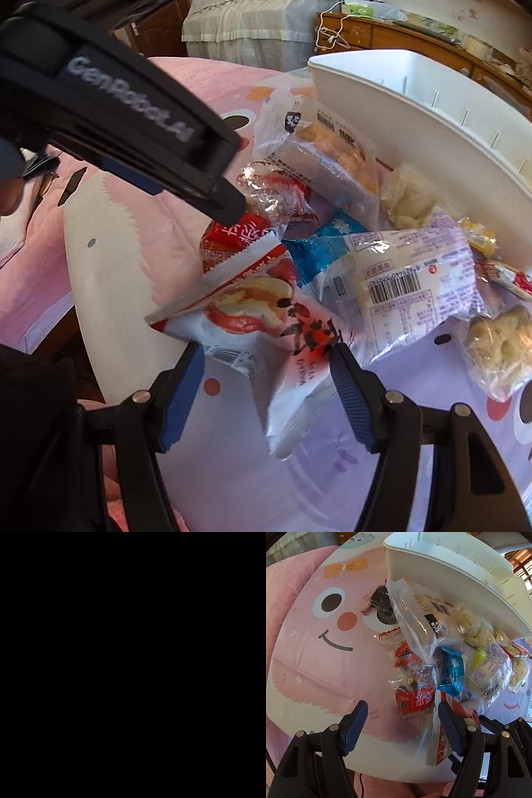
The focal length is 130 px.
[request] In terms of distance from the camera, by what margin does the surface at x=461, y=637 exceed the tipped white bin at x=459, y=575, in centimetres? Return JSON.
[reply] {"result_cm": 4.2}
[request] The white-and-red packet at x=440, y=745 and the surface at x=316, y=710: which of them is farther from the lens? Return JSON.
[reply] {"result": "surface at x=316, y=710"}
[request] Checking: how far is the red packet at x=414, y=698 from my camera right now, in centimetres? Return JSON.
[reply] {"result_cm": 13.5}
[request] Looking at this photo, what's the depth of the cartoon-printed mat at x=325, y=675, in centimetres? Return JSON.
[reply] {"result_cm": 16.7}
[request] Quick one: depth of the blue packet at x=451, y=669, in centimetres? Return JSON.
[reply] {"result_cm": 15.7}
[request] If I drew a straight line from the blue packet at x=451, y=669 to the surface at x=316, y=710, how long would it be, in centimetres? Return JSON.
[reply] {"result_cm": 21.1}
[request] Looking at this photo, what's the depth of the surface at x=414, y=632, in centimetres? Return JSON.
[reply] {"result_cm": 10.4}
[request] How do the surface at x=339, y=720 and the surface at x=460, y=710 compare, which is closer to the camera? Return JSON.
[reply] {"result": "surface at x=460, y=710"}
